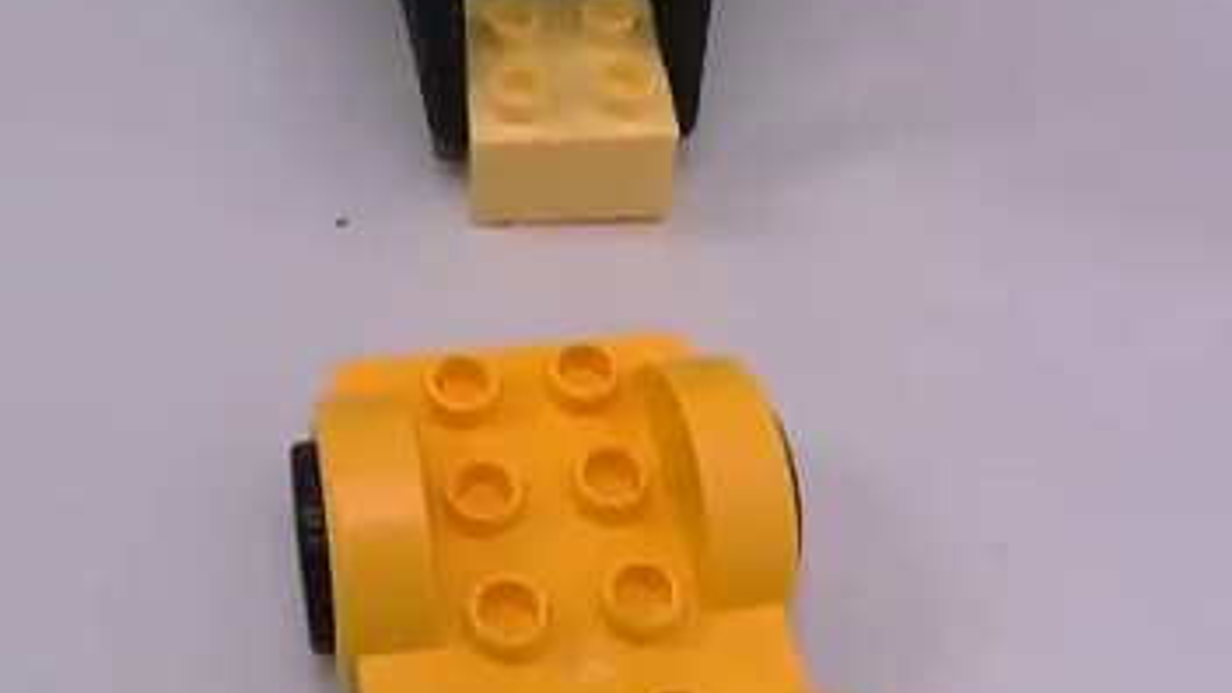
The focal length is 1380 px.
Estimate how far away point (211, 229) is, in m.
0.223
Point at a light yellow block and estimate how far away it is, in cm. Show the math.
Position in the image: (575, 134)
Endpoints: (471, 107), (671, 102)
Span in the image = sqrt((671 - 471)^2 + (107 - 102)^2) = 200 px
Real span ≈ 3.1 cm
Depth = focal length * real span / span in the image = 1380 * 3.1 / 200 = 21.4 cm
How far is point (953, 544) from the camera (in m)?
0.194
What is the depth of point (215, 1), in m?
0.256
